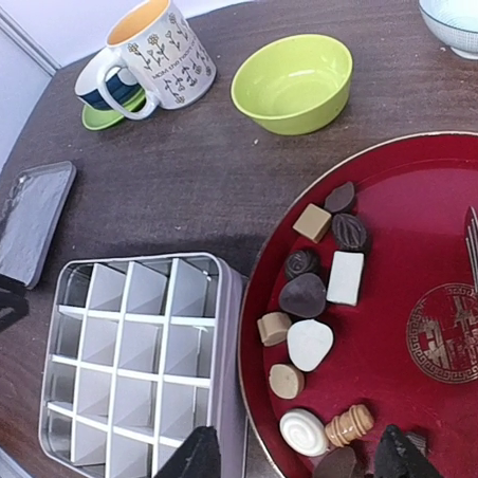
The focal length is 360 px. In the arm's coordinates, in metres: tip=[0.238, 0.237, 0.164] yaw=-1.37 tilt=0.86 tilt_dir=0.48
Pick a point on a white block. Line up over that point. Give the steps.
White block: pixel (349, 263)
Spot straight below the gripper: (361, 415)
Offset right in the picture: about -0.002 m
Offset up in the picture: about 0.104 m
Picture right, in the arm's axes = (cos(yaw), sin(yaw)) = (cos(-1.37), sin(-1.37)) = (0.199, -0.980)
Picture up, in the arm's axes = (-sin(yaw), cos(yaw)) = (0.980, 0.199)
Move = offset right * picture right + offset up * picture up = -0.002 * (0.199, -0.980) + 0.104 * (0.980, 0.199) = (0.102, 0.023) m
Target = tip + move = (0.238, 0.237) + (0.102, 0.023) = (0.340, 0.260) m
Length of the move = sqrt(0.102^2 + 0.023^2) = 0.105 m
Lined up already (within 0.02 m)? 0.105 >= 0.02, so no
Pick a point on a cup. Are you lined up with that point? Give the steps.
Cup: pixel (151, 42)
Spot straight below the gripper: (361, 415)
Offset right in the picture: about -0.160 m
Offset up in the picture: about 0.332 m
Picture right, in the arm's axes = (cos(yaw), sin(yaw)) = (cos(-1.37), sin(-1.37)) = (0.199, -0.980)
Picture up, in the arm's axes = (-sin(yaw), cos(yaw)) = (0.980, 0.199)
Move = offset right * picture right + offset up * picture up = -0.160 * (0.199, -0.980) + 0.332 * (0.980, 0.199) = (0.294, 0.223) m
Target = tip + move = (0.238, 0.237) + (0.294, 0.223) = (0.532, 0.460) m
Length of the move = sqrt(0.294^2 + 0.223^2) = 0.369 m
Lined up (within 0.02 m)? 0.369 >= 0.02, so no
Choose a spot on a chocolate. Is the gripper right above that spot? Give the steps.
Chocolate: pixel (304, 295)
Spot straight below the gripper: (361, 415)
Offset right in the picture: about -0.036 m
Offset up in the picture: about 0.085 m
Picture right, in the arm's axes = (cos(yaw), sin(yaw)) = (cos(-1.37), sin(-1.37)) = (0.199, -0.980)
Picture up, in the arm's axes = (-sin(yaw), cos(yaw)) = (0.980, 0.199)
Move = offset right * picture right + offset up * picture up = -0.036 * (0.199, -0.980) + 0.085 * (0.980, 0.199) = (0.076, 0.052) m
Target = tip + move = (0.238, 0.237) + (0.076, 0.052) = (0.314, 0.289) m
Length of the move = sqrt(0.076^2 + 0.052^2) = 0.092 m
Lined up (within 0.02 m)? 0.092 >= 0.02, so no
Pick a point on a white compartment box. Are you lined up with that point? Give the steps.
White compartment box: pixel (142, 364)
Spot straight below the gripper: (361, 415)
Offset right in the picture: about -0.168 m
Offset up in the picture: about 0.036 m
Picture right, in the arm's axes = (cos(yaw), sin(yaw)) = (cos(-1.37), sin(-1.37)) = (0.199, -0.980)
Picture up, in the arm's axes = (-sin(yaw), cos(yaw)) = (0.980, 0.199)
Move = offset right * picture right + offset up * picture up = -0.168 * (0.199, -0.980) + 0.036 * (0.980, 0.199) = (0.002, 0.172) m
Target = tip + move = (0.238, 0.237) + (0.002, 0.172) = (0.240, 0.409) m
Length of the move = sqrt(0.002^2 + 0.172^2) = 0.172 m
Lined up (within 0.02 m)? 0.172 >= 0.02, so no
